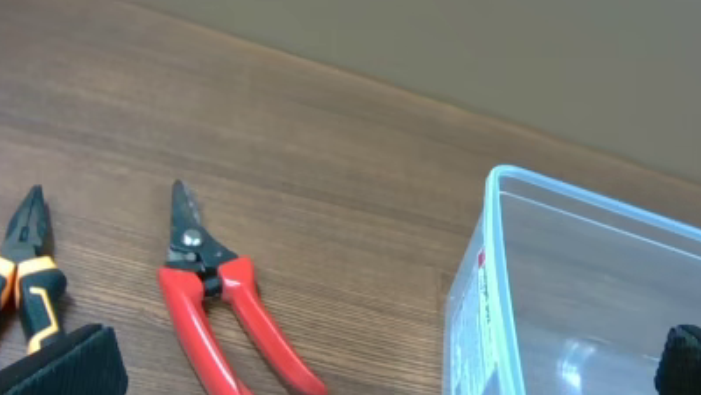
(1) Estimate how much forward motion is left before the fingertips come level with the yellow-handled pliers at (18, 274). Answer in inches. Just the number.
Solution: 5.4
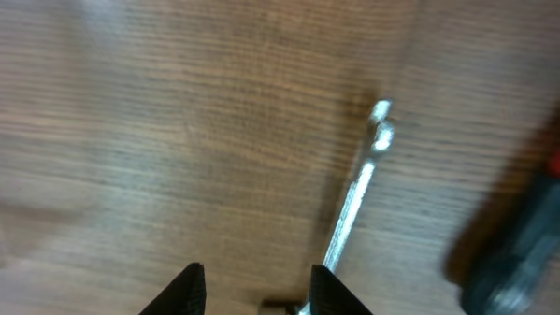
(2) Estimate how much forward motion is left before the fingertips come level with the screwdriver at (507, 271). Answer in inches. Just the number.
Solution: 0.9
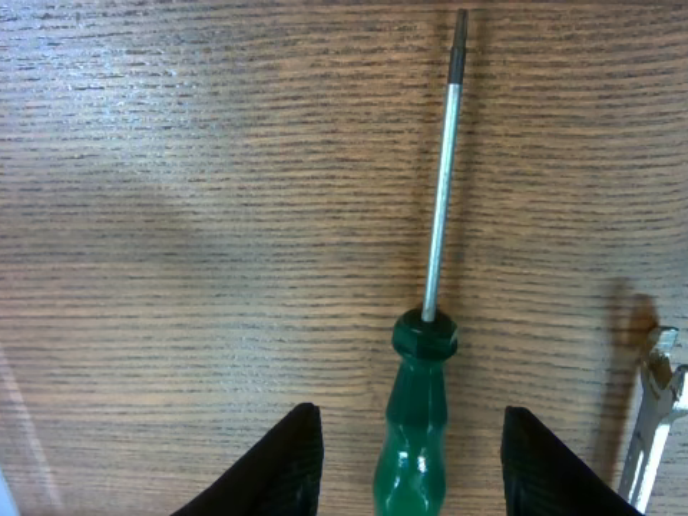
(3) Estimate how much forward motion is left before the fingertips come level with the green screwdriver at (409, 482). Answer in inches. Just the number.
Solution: 0.3
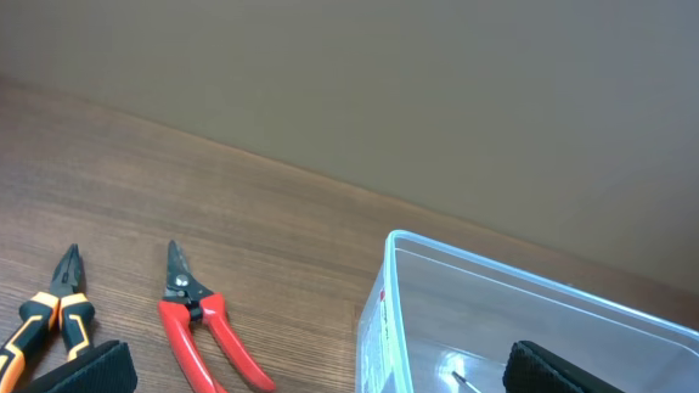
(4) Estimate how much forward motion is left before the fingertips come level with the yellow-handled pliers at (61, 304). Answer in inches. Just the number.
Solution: 5.4
